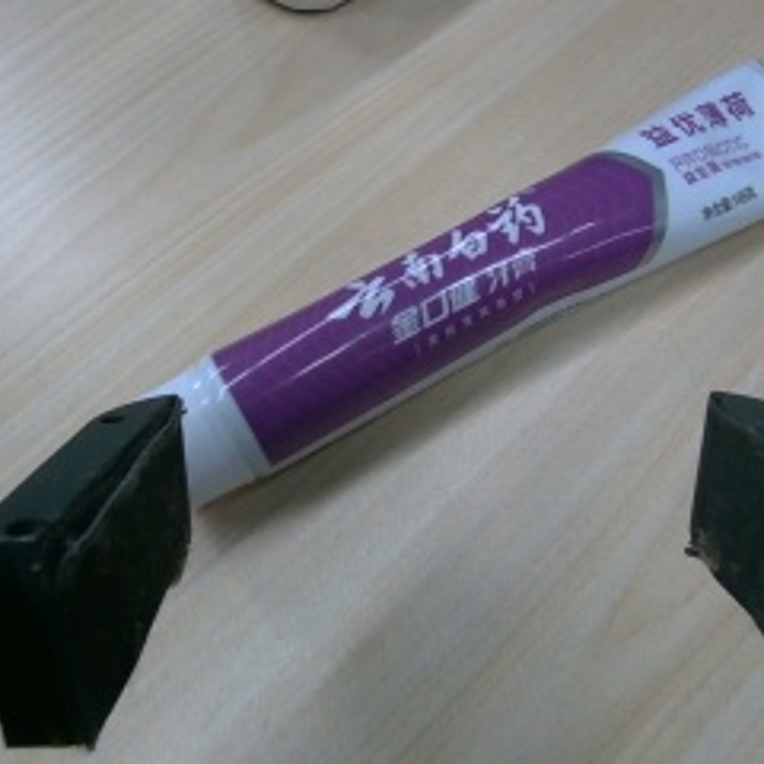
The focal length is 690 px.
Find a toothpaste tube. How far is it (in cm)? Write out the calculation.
Location: (743, 148)
Edges: (474, 216), (531, 323)
Apparent span = sqrt((531 - 474)^2 + (323 - 216)^2) = 121 px
True span: about 2.8 cm
Distance from the camera = focal length * true span / apparent span = 690 * 2.8 / 121 = 16.0 cm
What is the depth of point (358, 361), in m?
0.147
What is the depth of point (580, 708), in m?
0.133
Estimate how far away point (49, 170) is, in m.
0.232
